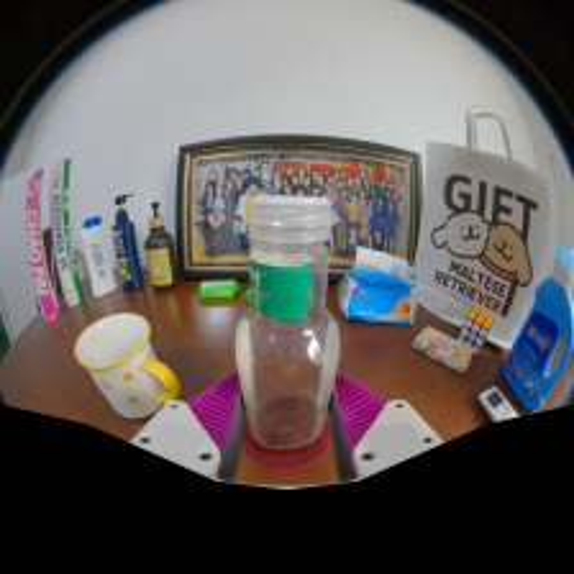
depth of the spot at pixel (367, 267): 41 cm
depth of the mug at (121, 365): 16 cm
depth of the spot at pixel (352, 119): 49 cm
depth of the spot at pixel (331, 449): 19 cm
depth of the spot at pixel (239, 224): 56 cm
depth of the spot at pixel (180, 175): 50 cm
